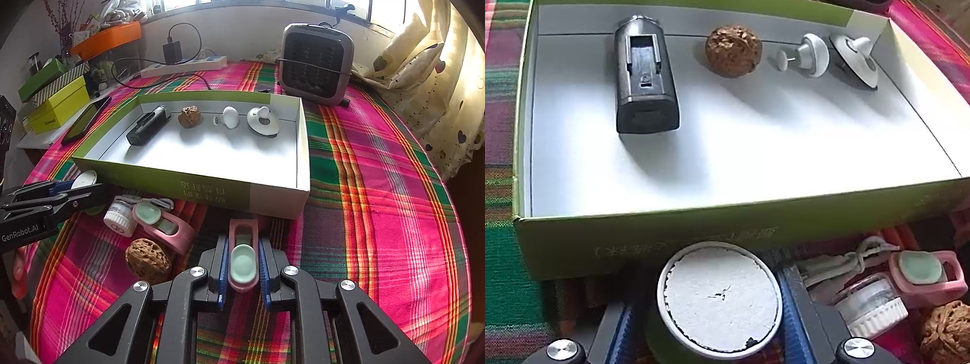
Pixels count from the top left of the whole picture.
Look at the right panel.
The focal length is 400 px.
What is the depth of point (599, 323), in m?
0.089
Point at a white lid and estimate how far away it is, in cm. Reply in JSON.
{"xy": [718, 301], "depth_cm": 9.9}
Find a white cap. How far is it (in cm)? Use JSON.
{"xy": [856, 55], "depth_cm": 22.9}
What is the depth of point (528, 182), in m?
0.134
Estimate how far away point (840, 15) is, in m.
0.245
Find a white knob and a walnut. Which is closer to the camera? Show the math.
White knob: pixel (805, 55), depth ~ 22.0 cm
Walnut: pixel (733, 49), depth ~ 19.7 cm
Depths: 19.7 < 22.0
Answer: walnut
